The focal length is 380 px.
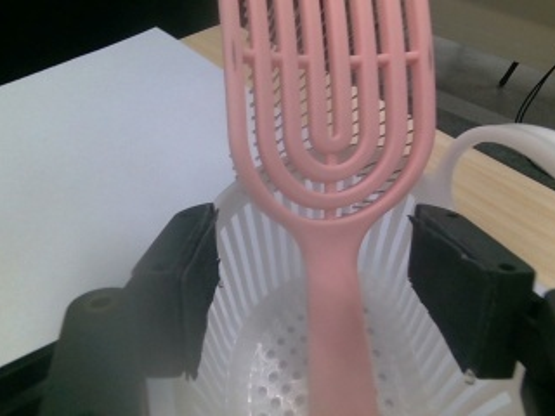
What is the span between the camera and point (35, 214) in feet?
0.865

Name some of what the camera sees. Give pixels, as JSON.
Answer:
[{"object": "hairbrush", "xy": [330, 130]}]

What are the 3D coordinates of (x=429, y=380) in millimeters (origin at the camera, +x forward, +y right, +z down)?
(169, 69, 78)

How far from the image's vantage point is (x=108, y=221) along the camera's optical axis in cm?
25.5

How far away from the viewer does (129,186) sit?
276mm

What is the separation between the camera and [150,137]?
312 millimetres

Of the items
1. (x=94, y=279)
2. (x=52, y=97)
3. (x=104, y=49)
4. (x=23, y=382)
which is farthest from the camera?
(x=104, y=49)

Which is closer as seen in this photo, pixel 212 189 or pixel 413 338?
pixel 413 338

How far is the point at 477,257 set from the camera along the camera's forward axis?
71 mm

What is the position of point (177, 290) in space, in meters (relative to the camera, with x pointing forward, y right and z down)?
(0.070, -0.018, 0.015)

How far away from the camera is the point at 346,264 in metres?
0.101

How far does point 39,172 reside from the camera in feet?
0.961

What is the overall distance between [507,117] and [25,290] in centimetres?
157.5

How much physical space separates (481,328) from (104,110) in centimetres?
35.6

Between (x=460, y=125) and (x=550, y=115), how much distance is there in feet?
1.059

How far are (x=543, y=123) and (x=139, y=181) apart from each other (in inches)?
59.27

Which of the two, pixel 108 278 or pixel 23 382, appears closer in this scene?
pixel 23 382

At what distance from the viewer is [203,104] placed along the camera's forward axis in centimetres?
33.7
